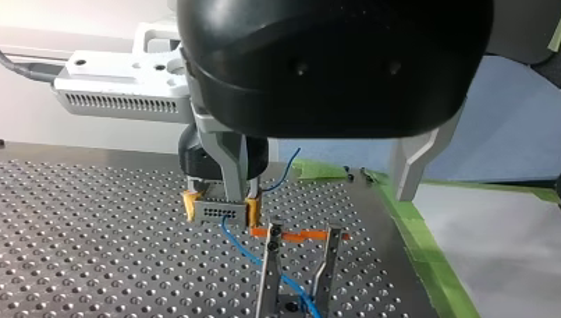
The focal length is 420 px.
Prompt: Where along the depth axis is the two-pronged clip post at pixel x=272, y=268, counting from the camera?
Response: About 17.6 cm.

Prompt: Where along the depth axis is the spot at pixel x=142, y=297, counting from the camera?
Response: About 35.6 cm.

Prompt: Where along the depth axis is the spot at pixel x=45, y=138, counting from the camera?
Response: About 77.4 cm.

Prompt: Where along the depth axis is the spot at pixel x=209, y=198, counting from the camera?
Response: About 36.1 cm.

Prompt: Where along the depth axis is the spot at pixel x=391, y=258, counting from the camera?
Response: About 45.2 cm.

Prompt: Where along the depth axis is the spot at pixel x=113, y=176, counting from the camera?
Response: About 55.4 cm.

